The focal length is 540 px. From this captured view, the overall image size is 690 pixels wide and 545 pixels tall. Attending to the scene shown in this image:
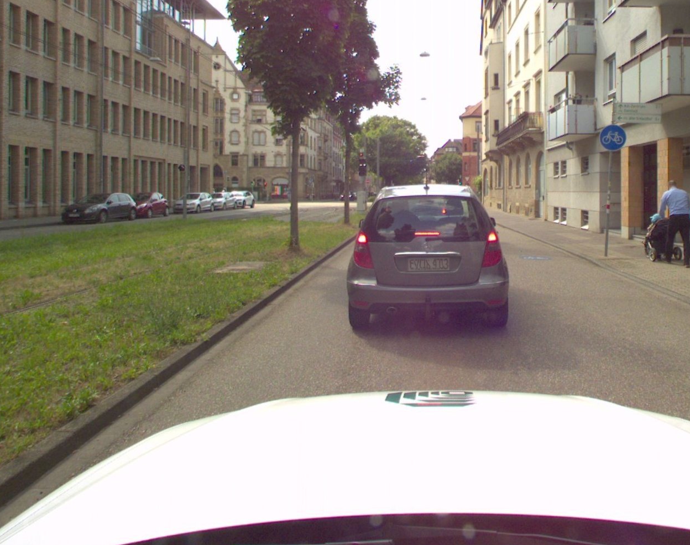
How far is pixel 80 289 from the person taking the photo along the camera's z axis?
890cm

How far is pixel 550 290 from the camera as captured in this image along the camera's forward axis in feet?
26.2

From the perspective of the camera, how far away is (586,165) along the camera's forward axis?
62.9 ft

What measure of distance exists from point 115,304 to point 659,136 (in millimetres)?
12928

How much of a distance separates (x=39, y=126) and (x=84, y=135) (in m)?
3.76

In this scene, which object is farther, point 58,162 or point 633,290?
point 58,162

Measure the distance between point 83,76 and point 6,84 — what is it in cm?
629

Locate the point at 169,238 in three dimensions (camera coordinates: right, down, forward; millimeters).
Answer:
(-5081, -1105, 17010)

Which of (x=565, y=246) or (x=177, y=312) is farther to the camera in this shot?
(x=565, y=246)

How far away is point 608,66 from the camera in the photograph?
16.4 m

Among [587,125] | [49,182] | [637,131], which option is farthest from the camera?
[49,182]

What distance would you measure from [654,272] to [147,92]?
3866 cm

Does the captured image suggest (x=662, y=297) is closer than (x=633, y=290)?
Yes

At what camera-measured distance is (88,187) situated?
34541mm

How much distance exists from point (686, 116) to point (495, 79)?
29200 millimetres

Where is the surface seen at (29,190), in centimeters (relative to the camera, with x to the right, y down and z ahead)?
(-1588, -437, 2989)

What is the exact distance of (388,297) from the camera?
18.7 feet

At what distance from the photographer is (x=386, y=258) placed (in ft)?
18.5

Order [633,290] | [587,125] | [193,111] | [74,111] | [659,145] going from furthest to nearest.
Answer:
1. [193,111]
2. [74,111]
3. [587,125]
4. [659,145]
5. [633,290]

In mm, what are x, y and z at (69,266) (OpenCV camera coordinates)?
(-5096, -201, 11166)

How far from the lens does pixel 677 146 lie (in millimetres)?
12280

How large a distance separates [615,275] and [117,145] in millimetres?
34607

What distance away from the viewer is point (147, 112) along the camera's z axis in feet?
131
